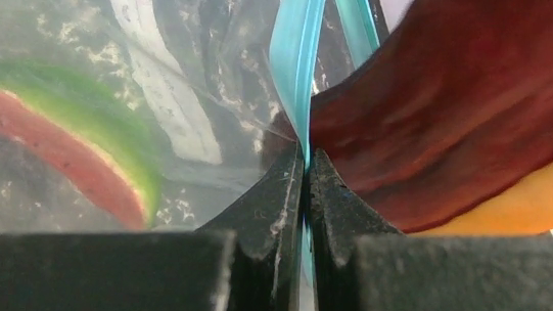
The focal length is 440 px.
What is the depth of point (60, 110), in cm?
33.9
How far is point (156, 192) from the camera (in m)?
0.389
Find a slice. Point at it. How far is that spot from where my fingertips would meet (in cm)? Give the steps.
Where the fingertips would meet: at (305, 150), depth ≈ 14.9 cm
Slice: at (37, 102), depth ≈ 32.7 cm
Forward = object depth − fingertip depth = 32.7 − 14.9 = 17.8 cm
Right of the fingertips ≈ -20.2 cm
Down from the fingertips ≈ -1.2 cm
Total distance = √(forward² + right² + down²) = √(17.8² + (-20.2)² + (-1.2)²) = 27.0 cm
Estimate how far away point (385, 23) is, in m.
0.789
